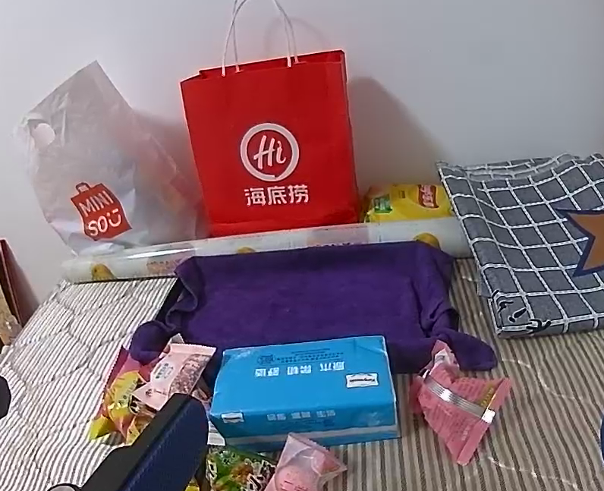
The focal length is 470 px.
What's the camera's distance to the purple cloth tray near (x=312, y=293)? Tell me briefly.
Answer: Roughly 0.594m from the viewpoint.
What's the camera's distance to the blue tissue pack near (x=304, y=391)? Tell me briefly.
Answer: Roughly 0.371m from the viewpoint.
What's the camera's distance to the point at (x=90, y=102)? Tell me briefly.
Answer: Roughly 0.594m from the viewpoint.
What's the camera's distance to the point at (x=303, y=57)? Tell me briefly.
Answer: Roughly 0.663m from the viewpoint.
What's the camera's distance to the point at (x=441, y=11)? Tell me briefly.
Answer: Roughly 0.627m from the viewpoint.
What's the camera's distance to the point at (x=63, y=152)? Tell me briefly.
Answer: Roughly 0.612m from the viewpoint.
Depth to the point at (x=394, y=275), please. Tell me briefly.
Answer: Maybe 0.584m.
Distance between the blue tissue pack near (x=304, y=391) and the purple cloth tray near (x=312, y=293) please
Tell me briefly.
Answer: Somewhere around 0.231m.
